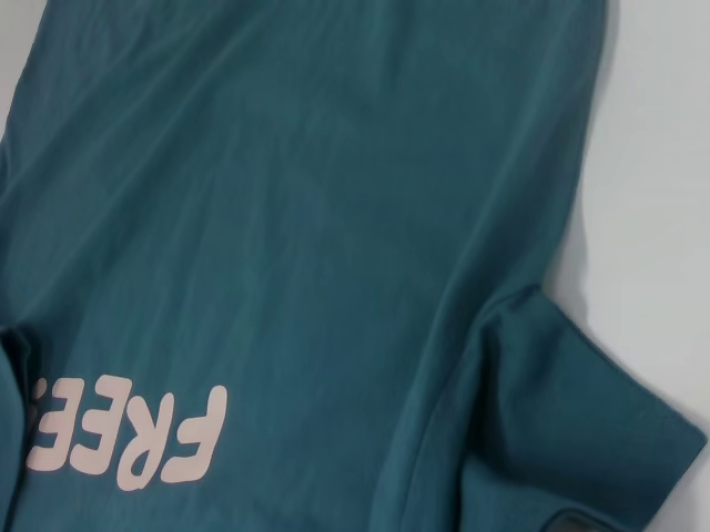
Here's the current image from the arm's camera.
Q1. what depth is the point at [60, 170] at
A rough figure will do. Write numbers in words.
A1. Four hundred ninety-nine millimetres

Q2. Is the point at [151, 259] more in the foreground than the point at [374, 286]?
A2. No

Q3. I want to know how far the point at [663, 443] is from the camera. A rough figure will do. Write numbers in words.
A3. Two hundred eighteen millimetres

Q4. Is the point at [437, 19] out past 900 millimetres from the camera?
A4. No

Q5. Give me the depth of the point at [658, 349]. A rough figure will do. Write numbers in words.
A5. Two hundred thirty-three millimetres

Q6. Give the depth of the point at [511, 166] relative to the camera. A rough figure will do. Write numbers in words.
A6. Two hundred eighty-seven millimetres

